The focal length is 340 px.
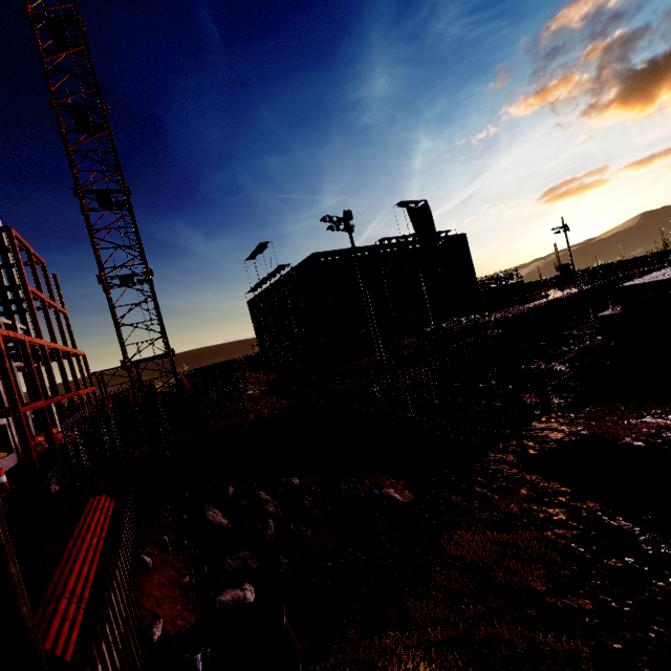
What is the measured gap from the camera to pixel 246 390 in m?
32.3

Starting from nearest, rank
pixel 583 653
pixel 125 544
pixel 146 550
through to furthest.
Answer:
pixel 583 653 → pixel 125 544 → pixel 146 550

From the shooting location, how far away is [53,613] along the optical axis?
528 cm

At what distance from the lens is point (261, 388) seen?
3069cm

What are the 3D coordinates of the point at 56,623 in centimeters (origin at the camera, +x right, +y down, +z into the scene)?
(-426, 438, 511)

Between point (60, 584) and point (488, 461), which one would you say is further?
point (488, 461)

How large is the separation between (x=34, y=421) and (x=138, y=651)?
47.1m

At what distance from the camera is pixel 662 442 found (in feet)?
22.6

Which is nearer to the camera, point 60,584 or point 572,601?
point 572,601

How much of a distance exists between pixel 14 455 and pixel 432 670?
32209 mm

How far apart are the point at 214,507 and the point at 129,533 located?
156 inches

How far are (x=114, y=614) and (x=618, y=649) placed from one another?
29.0 feet

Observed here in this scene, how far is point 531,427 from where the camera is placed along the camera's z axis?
920cm

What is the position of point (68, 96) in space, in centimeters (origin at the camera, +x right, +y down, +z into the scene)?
(-1516, -1355, 1906)

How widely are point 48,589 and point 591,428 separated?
11.8m

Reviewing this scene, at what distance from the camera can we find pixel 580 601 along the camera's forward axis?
4117mm

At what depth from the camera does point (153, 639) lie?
27.9 feet

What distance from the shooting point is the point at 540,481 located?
263 inches

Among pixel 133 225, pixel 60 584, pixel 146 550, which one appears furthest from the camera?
pixel 133 225

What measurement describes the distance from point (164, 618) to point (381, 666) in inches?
338

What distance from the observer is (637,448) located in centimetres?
686

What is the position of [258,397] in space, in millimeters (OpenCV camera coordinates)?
(-6019, 4872, 26203)

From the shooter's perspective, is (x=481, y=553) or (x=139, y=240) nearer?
(x=481, y=553)
